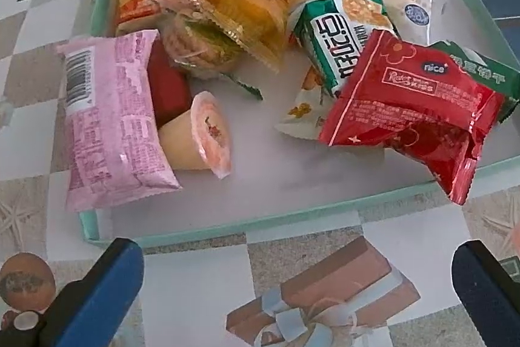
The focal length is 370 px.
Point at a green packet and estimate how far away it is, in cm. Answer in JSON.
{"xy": [485, 70], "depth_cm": 20.5}
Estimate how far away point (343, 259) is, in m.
0.20
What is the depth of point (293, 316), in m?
0.18
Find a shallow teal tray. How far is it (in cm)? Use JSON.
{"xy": [100, 17], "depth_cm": 24.5}
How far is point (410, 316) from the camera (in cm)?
17.9
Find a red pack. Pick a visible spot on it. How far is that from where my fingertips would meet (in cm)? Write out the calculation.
Where the fingertips would meet: pixel (297, 234), depth ≈ 12.9 cm
Red pack: pixel (407, 100), depth ≈ 17.3 cm
Forward = object depth - fingertip depth = 17.3 - 12.9 = 4.4 cm
Right of the fingertips ≈ 5.3 cm
Down from the fingertips ≈ -5.2 cm
Straight-line distance = √(forward² + right² + down²) = √(4.4² + 5.3² + (-5.2)²) = 8.6 cm
